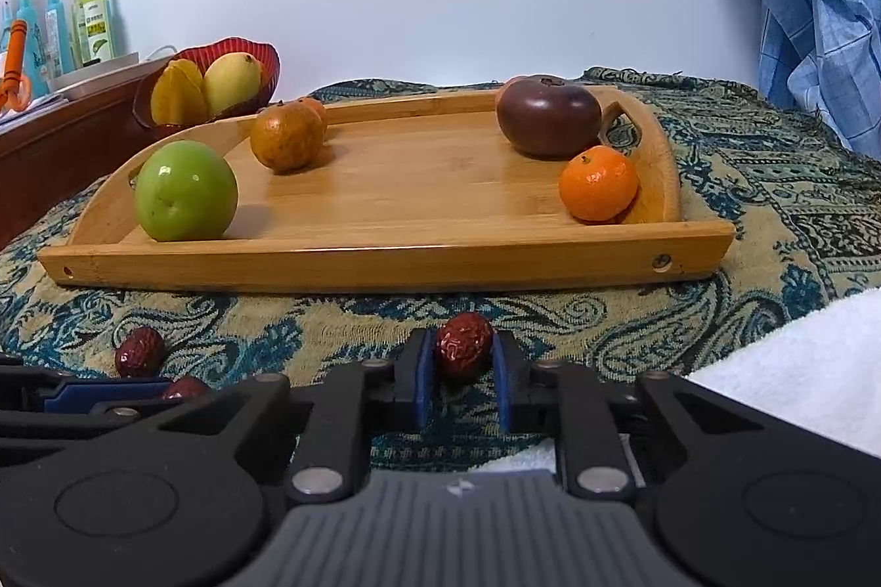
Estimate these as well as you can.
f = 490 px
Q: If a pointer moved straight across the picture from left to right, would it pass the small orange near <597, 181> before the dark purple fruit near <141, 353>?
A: No.
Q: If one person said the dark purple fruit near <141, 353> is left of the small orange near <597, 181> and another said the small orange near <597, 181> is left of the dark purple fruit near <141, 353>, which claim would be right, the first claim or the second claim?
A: The first claim.
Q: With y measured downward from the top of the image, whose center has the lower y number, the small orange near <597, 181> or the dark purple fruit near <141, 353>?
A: The small orange.
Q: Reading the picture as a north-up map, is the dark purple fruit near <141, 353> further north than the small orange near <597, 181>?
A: No.
